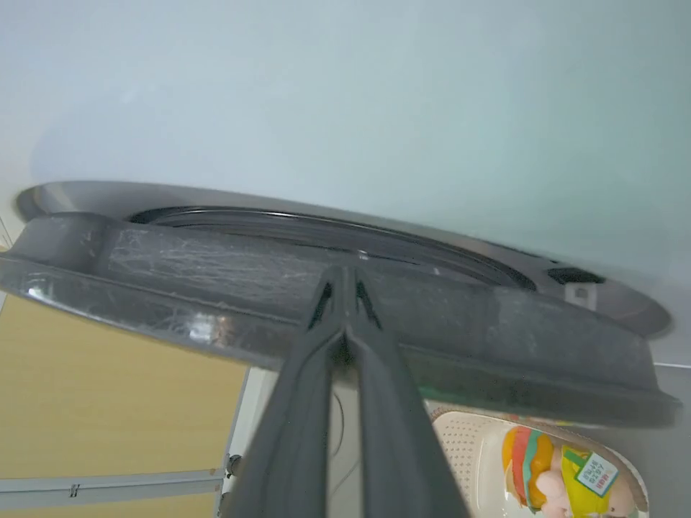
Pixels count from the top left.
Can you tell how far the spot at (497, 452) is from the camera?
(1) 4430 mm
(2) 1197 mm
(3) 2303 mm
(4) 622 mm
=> 4
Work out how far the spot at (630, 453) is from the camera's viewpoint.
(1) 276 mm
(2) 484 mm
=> 2
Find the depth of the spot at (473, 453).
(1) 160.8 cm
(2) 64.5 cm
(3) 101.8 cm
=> 2
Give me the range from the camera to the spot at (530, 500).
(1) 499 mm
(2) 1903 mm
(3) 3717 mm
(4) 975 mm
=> 1
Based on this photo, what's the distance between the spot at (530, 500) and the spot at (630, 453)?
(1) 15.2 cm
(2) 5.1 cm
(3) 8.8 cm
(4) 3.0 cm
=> 1
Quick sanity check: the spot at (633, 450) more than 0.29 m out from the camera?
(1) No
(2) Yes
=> 2
